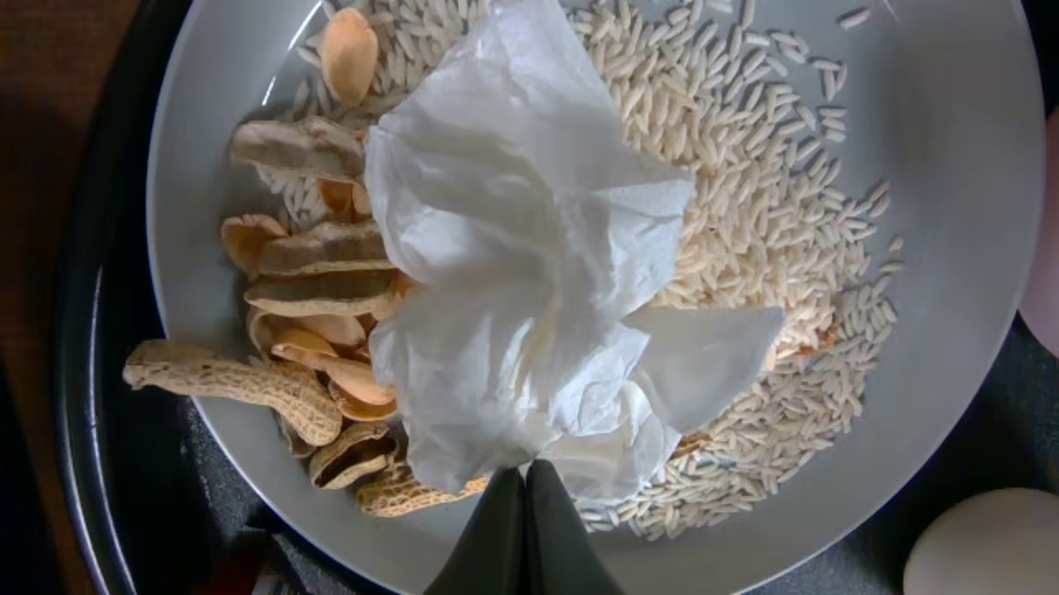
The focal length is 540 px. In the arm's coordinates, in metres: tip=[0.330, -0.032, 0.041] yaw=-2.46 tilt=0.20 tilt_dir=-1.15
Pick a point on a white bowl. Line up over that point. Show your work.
White bowl: at (943, 93)
Where the gripper would land: (517, 393)
Gap right in the image ≈ 0.093 m
Gap up in the image ≈ 0.072 m
Image right, in the arm's axes = (cos(yaw), sin(yaw)) = (cos(-2.46), sin(-2.46)) = (-0.777, -0.630)
Image up, in the arm's axes = (-sin(yaw), cos(yaw)) = (0.630, -0.777)
Move = gap right × image right + gap up × image up = 0.093 × (-0.777, -0.630) + 0.072 × (0.630, -0.777) = (-0.027, -0.115) m
New position = tip + move = (0.330, -0.032) + (-0.027, -0.115) = (0.303, -0.147) m
Length of the move = √((-0.027)² + (-0.115)²) = 0.118 m
Lined up already (within 0.02 m)? 0.118 ≥ 0.02, so no
